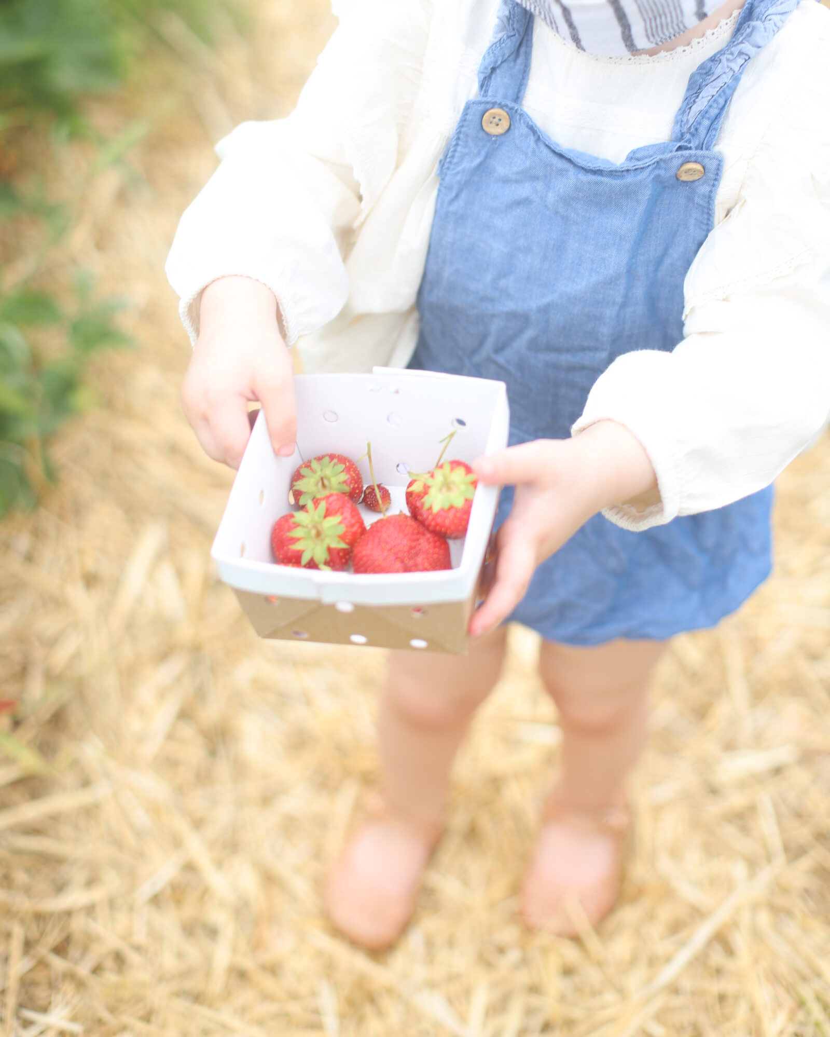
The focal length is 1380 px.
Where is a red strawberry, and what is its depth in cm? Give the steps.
Location: (400, 547)
Endpoints: (355, 546), (448, 548)
Span in the image = √((448 − 355)² + (548 − 546)²) = 93 px
True span ≈ 4.0 cm
Depth = focal length × true span ÷ span in the image = 1380 × 4.0 ÷ 93 = 59.4 cm
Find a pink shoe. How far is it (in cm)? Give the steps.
Location: (379, 875)
Endpoints: (355, 942), (400, 815)
Span in the image = √((400 − 355)² + (942 − 815)²) = 135 px
True span ≈ 8.5 cm
Depth = focal length × true span ÷ span in the image = 1380 × 8.5 ÷ 135 = 86.9 cm
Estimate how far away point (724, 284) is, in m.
0.59
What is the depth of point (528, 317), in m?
0.64
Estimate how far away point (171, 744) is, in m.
0.95
